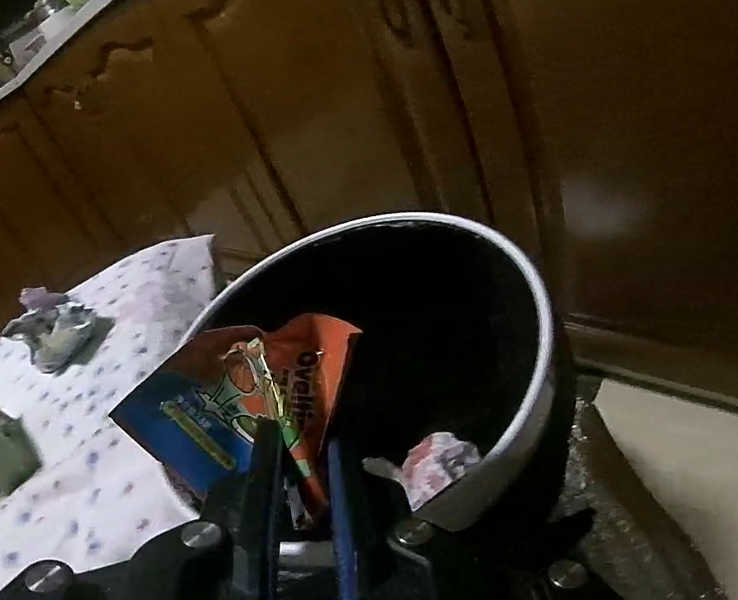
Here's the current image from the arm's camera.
Q: Does the crumpled paper at pixel [440, 456] lie farther from the camera than the point at [372, 76]?
A: Nope
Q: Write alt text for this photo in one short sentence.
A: A gripper holds an orange and blue packet over a dark round bin with a pale rim.
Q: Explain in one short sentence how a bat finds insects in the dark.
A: Many bats make high-pitched calls and listen for the echoes that bounce off insects.
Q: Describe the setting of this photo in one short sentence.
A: It is a dim indoor space in front of brown wooden cabinets, with a spotted white cloth on the left.
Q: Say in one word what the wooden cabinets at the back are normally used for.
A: Storage
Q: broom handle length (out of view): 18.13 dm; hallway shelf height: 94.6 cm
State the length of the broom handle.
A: 18.13 dm
